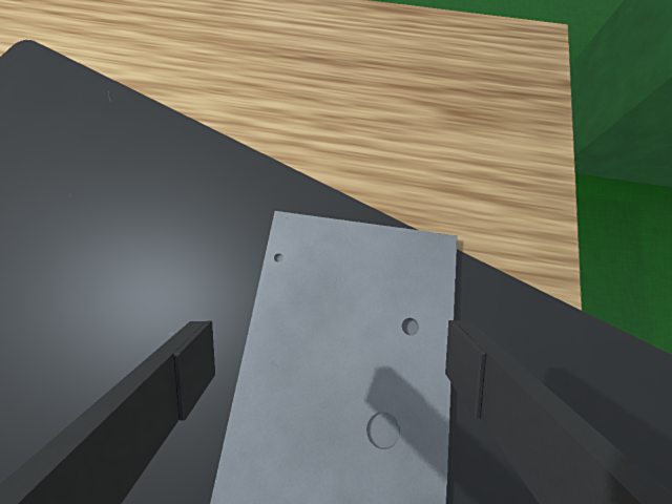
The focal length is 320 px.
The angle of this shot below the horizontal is 73 degrees.
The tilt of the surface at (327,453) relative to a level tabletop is 0 degrees.
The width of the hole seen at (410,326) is 1 cm.
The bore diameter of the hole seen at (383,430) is 2 cm.
